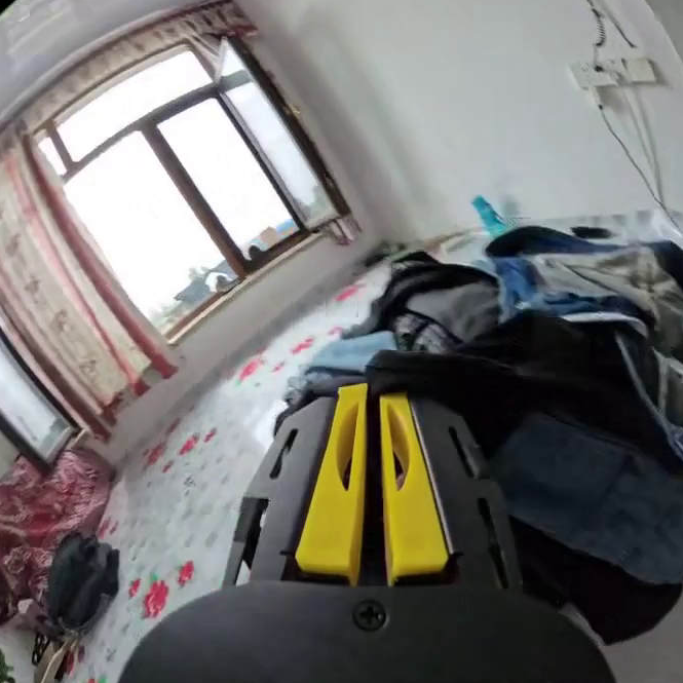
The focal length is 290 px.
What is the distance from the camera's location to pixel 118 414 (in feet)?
5.674

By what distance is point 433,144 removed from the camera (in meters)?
1.549

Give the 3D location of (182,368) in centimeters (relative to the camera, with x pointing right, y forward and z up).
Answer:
(-114.8, 191.9, -15.6)

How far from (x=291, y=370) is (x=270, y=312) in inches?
35.40

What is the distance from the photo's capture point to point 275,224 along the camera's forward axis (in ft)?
7.540

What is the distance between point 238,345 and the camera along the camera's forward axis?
214.0 cm

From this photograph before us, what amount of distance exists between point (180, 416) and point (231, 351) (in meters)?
0.606

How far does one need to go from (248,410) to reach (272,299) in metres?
1.093

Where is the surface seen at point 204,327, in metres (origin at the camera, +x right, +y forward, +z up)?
(-0.984, 1.988, 0.127)

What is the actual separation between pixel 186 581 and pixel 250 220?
7.596 ft

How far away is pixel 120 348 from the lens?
167.1 centimetres

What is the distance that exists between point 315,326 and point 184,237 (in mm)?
1244

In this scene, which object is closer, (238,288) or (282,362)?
(282,362)

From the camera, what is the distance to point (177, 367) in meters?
1.837

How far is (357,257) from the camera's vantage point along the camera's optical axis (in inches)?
97.86

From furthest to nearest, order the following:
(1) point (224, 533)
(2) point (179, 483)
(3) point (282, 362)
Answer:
(3) point (282, 362) → (2) point (179, 483) → (1) point (224, 533)

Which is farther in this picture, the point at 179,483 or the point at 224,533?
the point at 179,483

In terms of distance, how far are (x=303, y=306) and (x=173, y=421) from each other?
1.293 metres

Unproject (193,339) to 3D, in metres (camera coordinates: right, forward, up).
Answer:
(-1.064, 1.958, 0.043)

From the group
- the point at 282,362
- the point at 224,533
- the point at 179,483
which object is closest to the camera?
the point at 224,533

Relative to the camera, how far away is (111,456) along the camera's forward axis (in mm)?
1727

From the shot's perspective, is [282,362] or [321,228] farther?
[321,228]

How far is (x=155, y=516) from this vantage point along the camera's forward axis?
96.9 cm
